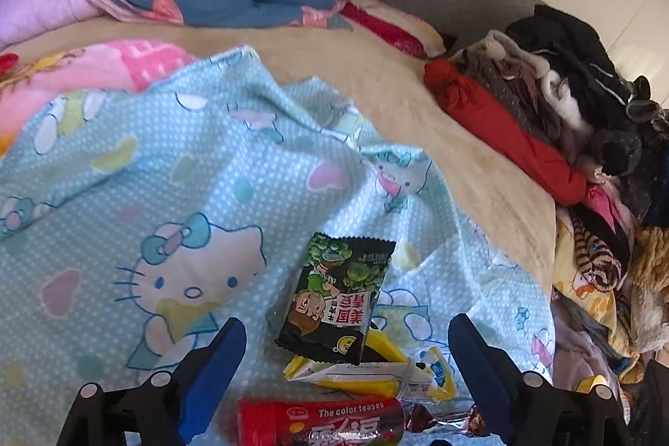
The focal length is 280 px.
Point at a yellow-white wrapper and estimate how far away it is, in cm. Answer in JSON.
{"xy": [367, 372], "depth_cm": 15.7}
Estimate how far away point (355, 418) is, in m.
0.132
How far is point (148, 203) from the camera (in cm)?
16.2
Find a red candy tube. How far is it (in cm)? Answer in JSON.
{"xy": [318, 427], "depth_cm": 12.2}
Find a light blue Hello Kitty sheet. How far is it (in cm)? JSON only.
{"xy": [113, 213], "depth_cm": 14.6}
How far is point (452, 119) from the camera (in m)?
0.545
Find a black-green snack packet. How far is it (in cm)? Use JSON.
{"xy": [337, 294], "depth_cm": 15.7}
